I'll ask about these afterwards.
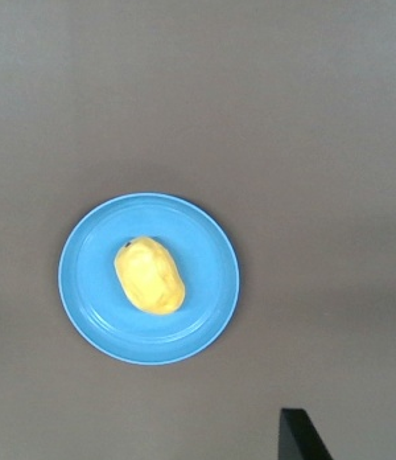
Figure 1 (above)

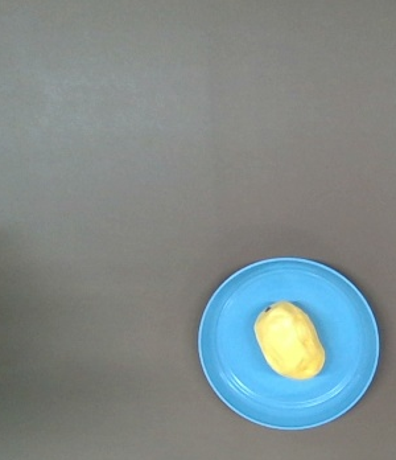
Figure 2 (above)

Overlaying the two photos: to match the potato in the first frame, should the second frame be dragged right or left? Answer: left
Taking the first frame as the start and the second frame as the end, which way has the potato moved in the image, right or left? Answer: right
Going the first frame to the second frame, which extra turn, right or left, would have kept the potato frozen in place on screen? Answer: right
